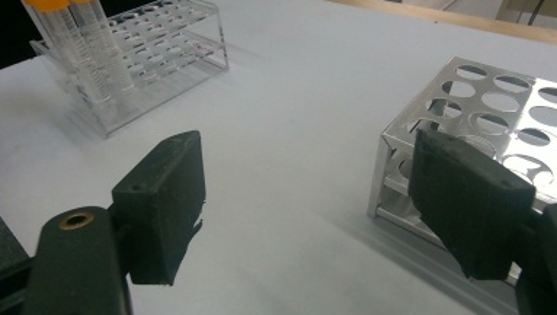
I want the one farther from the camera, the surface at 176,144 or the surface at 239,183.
The surface at 239,183 is the more distant one.
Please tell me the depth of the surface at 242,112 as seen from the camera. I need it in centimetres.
The depth is 30.9 cm.
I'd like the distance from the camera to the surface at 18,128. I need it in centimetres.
Its depth is about 31.9 cm.
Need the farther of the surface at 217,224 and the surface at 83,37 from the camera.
I think the surface at 83,37.
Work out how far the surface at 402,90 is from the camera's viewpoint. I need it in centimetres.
Estimated at 31.5 cm.
